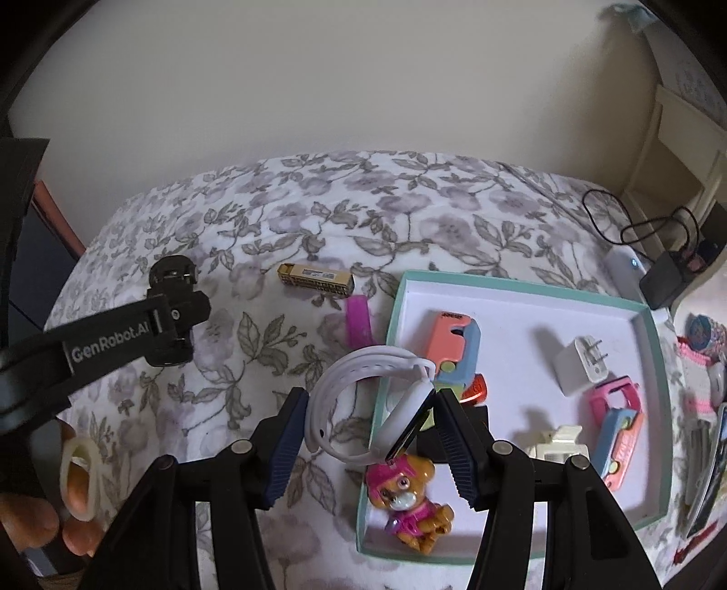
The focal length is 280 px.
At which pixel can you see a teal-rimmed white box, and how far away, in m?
(523, 291), 0.236 m

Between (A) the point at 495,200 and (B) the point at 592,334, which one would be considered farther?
(A) the point at 495,200

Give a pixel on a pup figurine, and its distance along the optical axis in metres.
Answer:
(409, 504), 0.145 metres

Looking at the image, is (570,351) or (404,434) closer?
(404,434)

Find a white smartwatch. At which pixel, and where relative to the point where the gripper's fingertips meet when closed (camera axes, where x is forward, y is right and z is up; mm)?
[405,422], offset (-28, 13, -3)

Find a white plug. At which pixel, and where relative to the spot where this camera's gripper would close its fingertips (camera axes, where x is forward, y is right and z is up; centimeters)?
[582,363], offset (4.1, 16.6, 0.2)

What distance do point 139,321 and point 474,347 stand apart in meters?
0.209

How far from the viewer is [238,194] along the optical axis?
41.6 centimetres

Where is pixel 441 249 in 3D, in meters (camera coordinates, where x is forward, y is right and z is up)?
(0.291, 0.080, 0.077)

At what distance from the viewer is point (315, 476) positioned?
0.639 feet

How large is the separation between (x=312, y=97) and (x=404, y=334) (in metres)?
0.450

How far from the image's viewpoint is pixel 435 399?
0.361ft

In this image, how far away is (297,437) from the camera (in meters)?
0.101

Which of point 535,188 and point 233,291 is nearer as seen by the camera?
point 233,291

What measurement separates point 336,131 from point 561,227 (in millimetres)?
411

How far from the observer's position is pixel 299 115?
407 mm

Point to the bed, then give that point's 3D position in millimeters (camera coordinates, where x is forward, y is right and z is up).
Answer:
(318, 204), at (362, -69, 160)

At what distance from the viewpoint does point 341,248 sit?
0.308 m

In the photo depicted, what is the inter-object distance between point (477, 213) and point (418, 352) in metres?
0.209

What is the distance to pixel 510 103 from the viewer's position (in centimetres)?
32.2

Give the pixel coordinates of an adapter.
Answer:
(664, 277)

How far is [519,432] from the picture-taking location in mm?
191

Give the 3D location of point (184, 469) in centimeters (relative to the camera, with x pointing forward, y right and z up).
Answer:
(6.4, -5.8, -4.7)
